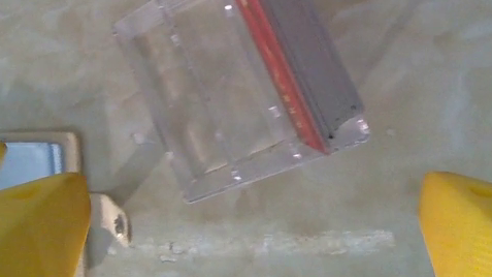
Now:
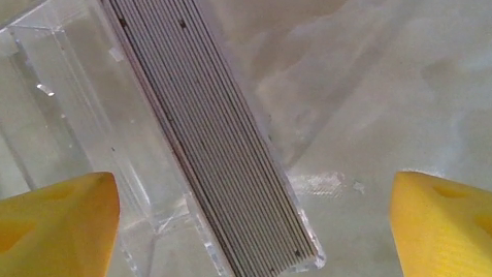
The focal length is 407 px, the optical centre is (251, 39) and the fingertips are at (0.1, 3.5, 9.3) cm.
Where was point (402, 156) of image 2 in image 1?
[423, 107]
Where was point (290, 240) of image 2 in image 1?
[349, 98]
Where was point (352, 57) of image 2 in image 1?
[381, 32]
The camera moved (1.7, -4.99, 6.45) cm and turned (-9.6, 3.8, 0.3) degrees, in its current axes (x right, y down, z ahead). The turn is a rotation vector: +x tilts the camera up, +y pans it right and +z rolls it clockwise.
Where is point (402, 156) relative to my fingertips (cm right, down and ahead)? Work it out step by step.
Same point in image 1: (423, 107)
Lens distortion: small
Corrected for the turn = (423, 107) rotated by (9.6, -3.8, -0.3) degrees = (390, 37)
Disparity in y = 37 − 156 = -119 px
Pixels from centre = 37 − 39 = -2 px
Depth = (focal length × move down − pixels from centre × move ahead) / disparity = (407 × (-4.99) − (-2) × 6.45) / (-119) = (-2030.93 − (-12.9)) / (-119) = -2018.03 / (-119) = 17.0 cm
Right of the camera = (x − centre x) × depth / focal length = (402 − 251) × 17.0 / 407 = 6.3 cm
Down from the camera = (y − centre y) × depth / focal length = (156 − 39) × 17.0 / 407 = 4.9 cm
From the fingertips = (right, down, depth) − fingertips = (6.3, 4.9, 17.0) − (0.1, 3.5, 9.3) = (6.2, 1.4, 7.7) cm
Would the fingertips close on that exact spot? no
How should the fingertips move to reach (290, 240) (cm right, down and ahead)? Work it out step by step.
Same point in image 1: (349, 98)
Lens distortion: small
Corrected for the turn = (349, 98) rotated by (9.6, -3.8, -0.3) degrees = (320, 29)
Disparity in y = 29 − 240 = -211 px
Pixels from centre = 29 − 39 = -10 px
Depth = (focal length × move down − pixels from centre × move ahead) / disparity = (407 × (-4.99) − (-10) × 6.45) / (-211) = (-2030.93 − (-64.5)) / (-211) = -1966.43 / (-211) = 9.3 cm
Right of the camera = (x − centre x) × depth / focal length = (290 − 251) × 9.3 / 407 = 0.9 cm
Down from the camera = (y − centre y) × depth / focal length = (240 − 39) × 9.3 / 407 = 4.6 cm
From the fingertips = (right, down, depth) − fingertips = (0.9, 4.6, 9.3) − (0.1, 3.5, 9.3) = (0.8, 1.1, 0.0) cm
Would the fingertips close on that exact spot? maybe
